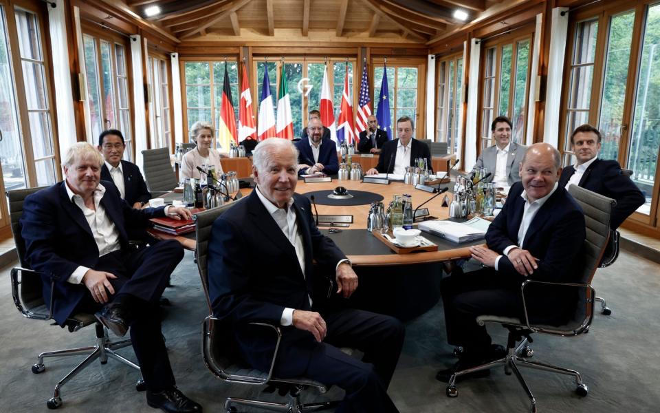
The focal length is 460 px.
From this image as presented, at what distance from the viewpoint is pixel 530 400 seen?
2109 millimetres

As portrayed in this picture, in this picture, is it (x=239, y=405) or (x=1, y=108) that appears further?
(x=1, y=108)

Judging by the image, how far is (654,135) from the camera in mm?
4305

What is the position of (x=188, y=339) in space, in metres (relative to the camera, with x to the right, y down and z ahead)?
(-0.85, 0.79, 2.78)

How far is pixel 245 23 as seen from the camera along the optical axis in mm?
8891

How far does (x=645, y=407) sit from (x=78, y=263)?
106 inches

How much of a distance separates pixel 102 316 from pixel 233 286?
0.77 metres

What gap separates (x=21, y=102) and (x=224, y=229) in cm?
381

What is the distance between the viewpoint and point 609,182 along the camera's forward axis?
300 centimetres

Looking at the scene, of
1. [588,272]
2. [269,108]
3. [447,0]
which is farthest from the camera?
[269,108]

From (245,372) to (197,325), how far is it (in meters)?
1.40

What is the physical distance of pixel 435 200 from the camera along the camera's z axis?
333 cm

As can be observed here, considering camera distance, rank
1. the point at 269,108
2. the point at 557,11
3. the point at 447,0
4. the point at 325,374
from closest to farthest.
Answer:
the point at 325,374, the point at 557,11, the point at 447,0, the point at 269,108

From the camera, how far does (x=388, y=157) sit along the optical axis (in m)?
4.89

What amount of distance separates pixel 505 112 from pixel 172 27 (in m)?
5.91

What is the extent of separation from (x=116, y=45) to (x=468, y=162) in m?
5.70

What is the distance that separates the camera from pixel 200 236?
1811 millimetres

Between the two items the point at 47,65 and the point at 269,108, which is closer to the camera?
the point at 47,65

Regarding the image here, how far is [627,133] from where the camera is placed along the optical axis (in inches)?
179

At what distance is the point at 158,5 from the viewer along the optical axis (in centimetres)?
661

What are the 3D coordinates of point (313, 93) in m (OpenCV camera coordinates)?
(-0.33, -2.32, 9.50)

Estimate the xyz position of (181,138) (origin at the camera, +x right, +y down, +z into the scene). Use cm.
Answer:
(-297, -137, 924)

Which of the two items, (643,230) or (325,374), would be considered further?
(643,230)
